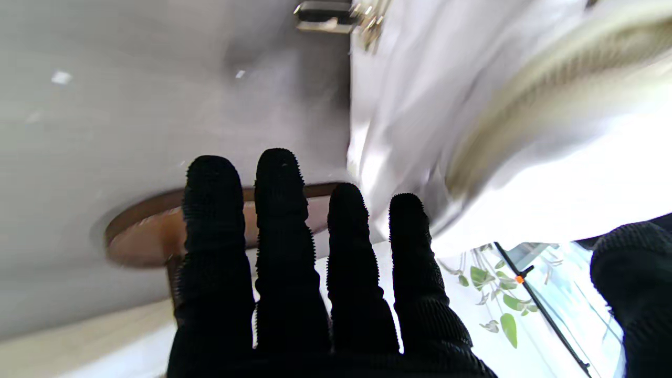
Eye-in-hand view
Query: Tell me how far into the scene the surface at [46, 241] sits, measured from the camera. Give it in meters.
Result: ~0.185 m.
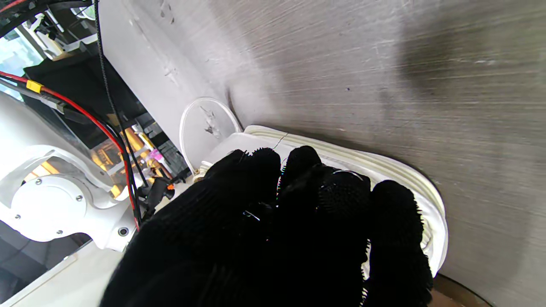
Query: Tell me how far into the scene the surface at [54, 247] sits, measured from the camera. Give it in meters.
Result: ~4.099 m.
